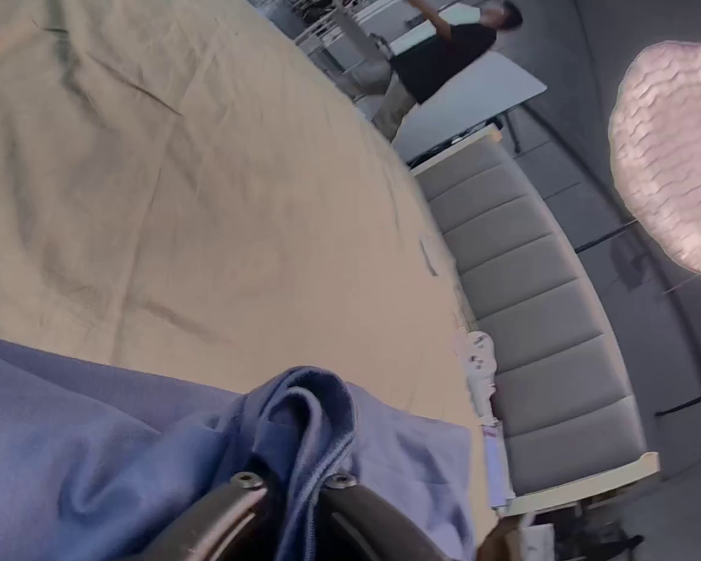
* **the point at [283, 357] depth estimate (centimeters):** 19.7
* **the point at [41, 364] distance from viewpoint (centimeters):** 7.7
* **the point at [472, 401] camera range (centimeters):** 59.5
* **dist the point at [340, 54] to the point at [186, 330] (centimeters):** 610.1
